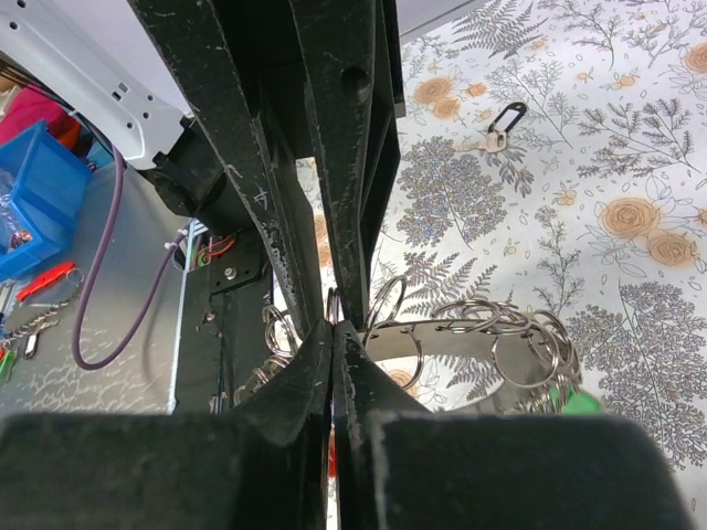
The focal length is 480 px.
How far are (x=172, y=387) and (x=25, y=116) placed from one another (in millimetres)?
710

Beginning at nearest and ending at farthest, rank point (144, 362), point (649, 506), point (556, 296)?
1. point (649, 506)
2. point (556, 296)
3. point (144, 362)

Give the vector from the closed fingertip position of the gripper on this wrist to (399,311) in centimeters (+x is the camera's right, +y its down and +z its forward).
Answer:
(4.8, 2.3, 28.8)

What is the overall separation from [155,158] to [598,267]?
1.335 feet

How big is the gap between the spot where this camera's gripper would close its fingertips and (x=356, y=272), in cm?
1.9

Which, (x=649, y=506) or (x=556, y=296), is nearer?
(x=649, y=506)

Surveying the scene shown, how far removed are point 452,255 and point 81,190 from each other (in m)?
0.688

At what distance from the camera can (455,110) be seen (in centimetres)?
53.9

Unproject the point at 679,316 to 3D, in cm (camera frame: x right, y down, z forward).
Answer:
(22.8, 3.6, 33.9)

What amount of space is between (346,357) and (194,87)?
0.083 m

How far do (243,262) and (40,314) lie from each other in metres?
0.371

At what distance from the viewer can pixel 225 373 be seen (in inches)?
18.98

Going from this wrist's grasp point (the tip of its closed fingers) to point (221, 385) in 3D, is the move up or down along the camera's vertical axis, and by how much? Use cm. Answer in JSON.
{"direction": "down", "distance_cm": 10.2}

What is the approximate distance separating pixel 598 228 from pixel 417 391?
0.658 feet

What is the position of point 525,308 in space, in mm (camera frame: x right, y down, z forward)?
(138, 35, 389)

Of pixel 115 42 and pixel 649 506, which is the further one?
pixel 115 42

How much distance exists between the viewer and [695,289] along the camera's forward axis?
1.128ft

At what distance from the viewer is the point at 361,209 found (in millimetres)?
158

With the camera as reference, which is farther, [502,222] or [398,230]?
[398,230]

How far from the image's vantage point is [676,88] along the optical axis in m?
0.434

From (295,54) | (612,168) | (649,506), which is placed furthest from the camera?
(612,168)

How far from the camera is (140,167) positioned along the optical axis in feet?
1.529

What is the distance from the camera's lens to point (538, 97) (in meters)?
0.499

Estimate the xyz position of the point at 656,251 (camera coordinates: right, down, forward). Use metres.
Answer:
(0.230, -0.010, 0.369)

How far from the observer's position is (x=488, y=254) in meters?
0.429

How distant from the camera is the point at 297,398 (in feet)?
0.277

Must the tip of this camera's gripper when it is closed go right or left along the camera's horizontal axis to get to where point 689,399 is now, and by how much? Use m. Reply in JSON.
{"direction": "right", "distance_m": 0.223}
